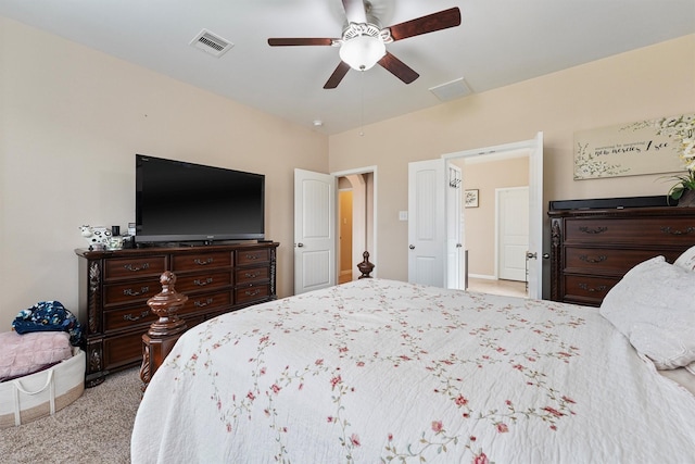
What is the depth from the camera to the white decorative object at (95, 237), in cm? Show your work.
Edge pixels: (81, 234), (111, 236)
Actual span parallel to the image plane ~ 23.7 cm
Span in pixels = sqrt((111 - 81)**2 + (236 - 234)**2) = 30 px
Focal length ~ 300 px
Depth = focal length * actual span / span in pixels = 300 * 23.7 / 30 = 237.0 cm
